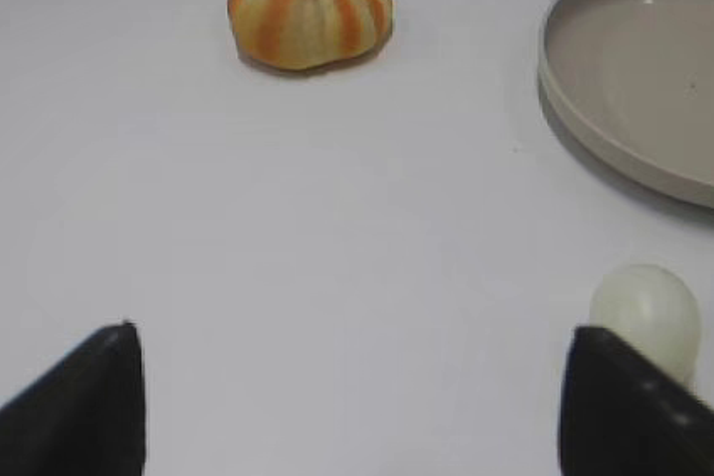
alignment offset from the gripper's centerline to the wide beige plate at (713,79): 215 mm to the right, 54 mm down
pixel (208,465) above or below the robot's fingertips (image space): below
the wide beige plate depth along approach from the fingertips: 368 mm
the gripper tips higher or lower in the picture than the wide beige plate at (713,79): lower
